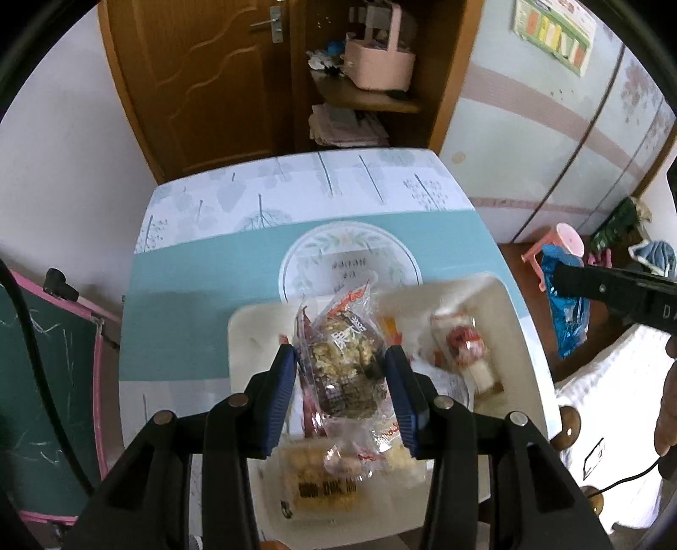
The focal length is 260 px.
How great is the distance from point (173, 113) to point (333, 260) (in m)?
1.237

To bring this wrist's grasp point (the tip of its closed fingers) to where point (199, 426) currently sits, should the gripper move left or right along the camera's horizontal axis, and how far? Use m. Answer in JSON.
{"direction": "left", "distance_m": 0.044}

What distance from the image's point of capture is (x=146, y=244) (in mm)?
381

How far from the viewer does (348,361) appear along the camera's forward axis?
0.352ft

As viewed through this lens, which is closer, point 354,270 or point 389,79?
point 354,270

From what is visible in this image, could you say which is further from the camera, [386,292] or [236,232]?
[236,232]

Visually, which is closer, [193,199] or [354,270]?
[354,270]

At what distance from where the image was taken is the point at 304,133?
1.156 metres

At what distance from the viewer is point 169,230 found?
1.299 ft

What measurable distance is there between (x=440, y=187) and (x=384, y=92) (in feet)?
1.422

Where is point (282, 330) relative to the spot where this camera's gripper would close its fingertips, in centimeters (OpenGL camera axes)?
(-6.3, -1.6, -16.5)

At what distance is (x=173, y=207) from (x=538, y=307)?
1.610m

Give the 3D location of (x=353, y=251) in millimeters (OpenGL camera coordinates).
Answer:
(24, 54, -386)

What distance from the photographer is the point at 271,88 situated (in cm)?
92.0

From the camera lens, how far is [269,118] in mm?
1068

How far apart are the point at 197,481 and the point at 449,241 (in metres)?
0.512

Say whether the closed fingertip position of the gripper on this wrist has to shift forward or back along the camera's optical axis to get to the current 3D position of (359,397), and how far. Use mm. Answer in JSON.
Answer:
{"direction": "back", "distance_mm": 25}

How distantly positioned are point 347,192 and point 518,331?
35.6 cm

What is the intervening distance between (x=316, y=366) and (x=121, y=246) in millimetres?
1273

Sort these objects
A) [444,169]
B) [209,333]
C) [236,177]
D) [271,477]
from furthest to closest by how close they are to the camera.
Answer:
1. [444,169]
2. [236,177]
3. [209,333]
4. [271,477]

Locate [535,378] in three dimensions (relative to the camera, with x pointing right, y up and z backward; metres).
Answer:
(0.221, -0.102, -0.213)

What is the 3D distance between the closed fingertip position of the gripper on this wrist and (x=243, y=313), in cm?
14.3

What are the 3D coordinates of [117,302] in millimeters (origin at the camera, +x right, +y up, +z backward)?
(-963, -67, -845)

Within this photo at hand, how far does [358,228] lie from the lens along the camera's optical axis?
1.339ft

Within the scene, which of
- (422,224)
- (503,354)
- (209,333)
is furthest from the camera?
(422,224)

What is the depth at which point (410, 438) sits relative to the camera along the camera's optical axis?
0.068 m

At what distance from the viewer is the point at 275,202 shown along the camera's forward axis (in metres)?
0.429
